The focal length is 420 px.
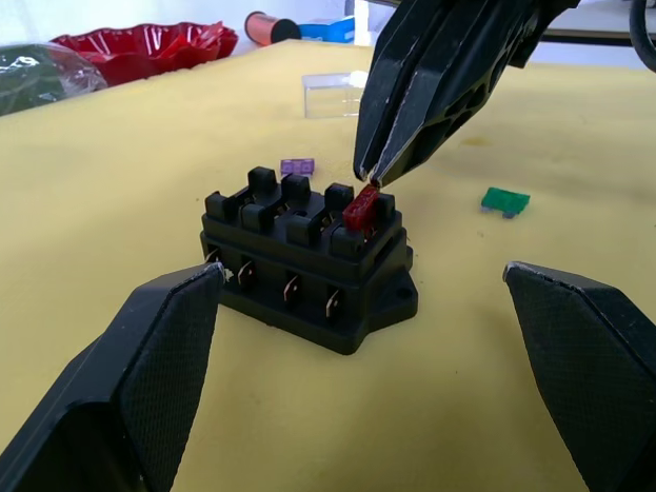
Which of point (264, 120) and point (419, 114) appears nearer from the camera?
point (419, 114)

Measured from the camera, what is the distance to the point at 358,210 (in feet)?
0.401

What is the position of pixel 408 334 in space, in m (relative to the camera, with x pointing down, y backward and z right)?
(0.028, -0.132, 0.025)

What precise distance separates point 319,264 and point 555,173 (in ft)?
0.534

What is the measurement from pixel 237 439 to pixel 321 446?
0.070 ft

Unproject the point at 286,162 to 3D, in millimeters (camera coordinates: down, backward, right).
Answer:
(-47, -232, -23)

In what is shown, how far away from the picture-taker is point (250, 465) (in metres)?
0.098

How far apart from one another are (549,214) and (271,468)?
16.1cm

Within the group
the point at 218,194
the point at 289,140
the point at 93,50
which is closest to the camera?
the point at 218,194

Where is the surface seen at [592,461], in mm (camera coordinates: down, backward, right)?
(36, -70, 45)

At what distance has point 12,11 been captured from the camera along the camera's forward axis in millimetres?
602

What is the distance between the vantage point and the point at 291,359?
0.126 meters

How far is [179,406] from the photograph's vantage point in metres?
0.073

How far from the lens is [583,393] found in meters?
0.072

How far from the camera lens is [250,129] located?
0.297 m

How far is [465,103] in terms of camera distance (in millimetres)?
112

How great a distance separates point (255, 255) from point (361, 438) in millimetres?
65

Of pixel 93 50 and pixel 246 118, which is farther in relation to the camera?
pixel 93 50

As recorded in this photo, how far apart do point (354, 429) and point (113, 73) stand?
47.3 cm

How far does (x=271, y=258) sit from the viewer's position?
0.135m

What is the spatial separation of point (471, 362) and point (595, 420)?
0.051 metres

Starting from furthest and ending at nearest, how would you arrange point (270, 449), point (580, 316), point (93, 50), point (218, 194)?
point (93, 50), point (218, 194), point (270, 449), point (580, 316)

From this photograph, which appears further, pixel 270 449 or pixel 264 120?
pixel 264 120
